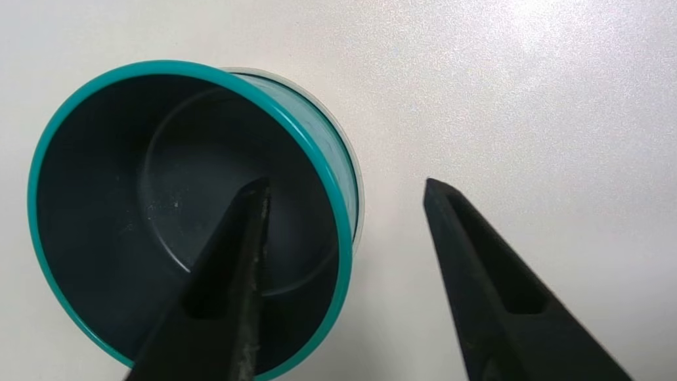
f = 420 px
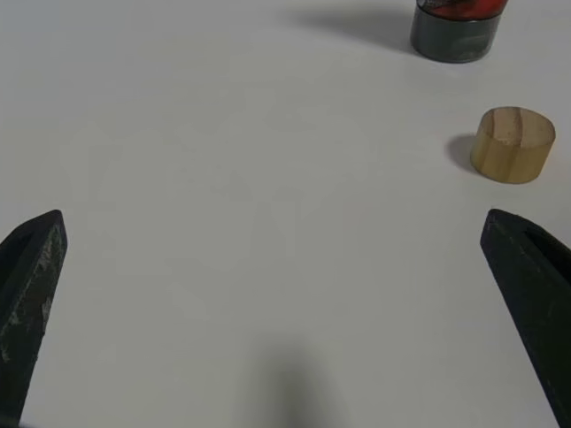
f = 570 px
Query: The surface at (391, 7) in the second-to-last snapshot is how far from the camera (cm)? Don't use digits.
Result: Twenty-two centimetres
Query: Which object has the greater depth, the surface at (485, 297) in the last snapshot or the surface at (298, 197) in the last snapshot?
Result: The surface at (298, 197) in the last snapshot
